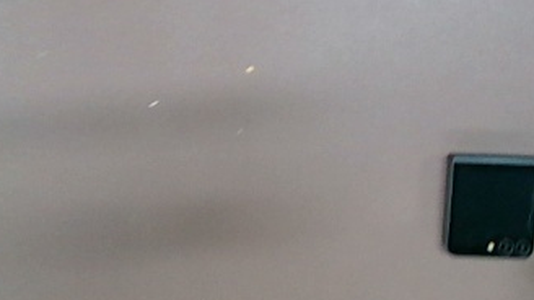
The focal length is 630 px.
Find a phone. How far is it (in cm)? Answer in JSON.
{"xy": [490, 186], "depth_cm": 50.1}
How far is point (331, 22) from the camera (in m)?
0.490
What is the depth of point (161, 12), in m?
0.493
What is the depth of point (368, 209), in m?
0.513
